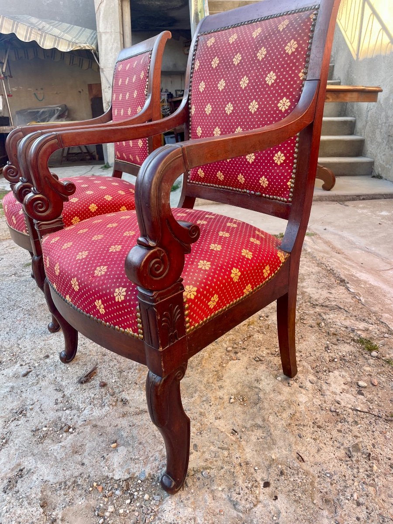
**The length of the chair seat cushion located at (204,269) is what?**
52.8 centimeters or so.

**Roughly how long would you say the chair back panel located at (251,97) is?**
That's around 45.1 centimeters.

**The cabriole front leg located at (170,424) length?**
24.1 centimeters or so.

